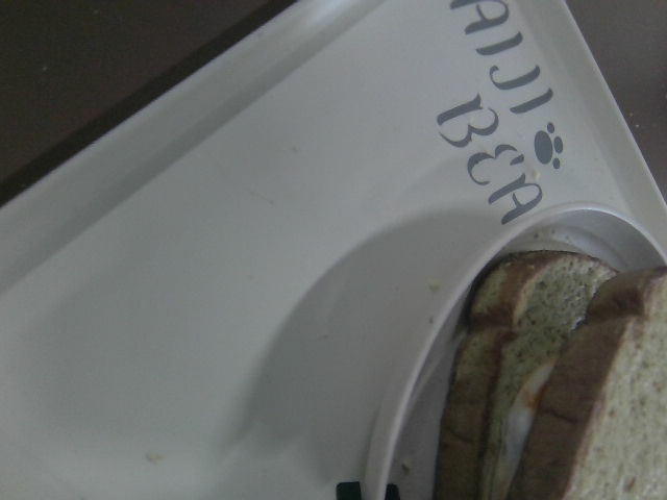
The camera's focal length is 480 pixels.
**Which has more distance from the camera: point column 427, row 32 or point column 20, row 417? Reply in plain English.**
Probably point column 427, row 32.

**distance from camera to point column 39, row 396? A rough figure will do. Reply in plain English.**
Close to 13 cm.

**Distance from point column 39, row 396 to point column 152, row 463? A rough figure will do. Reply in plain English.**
4 cm

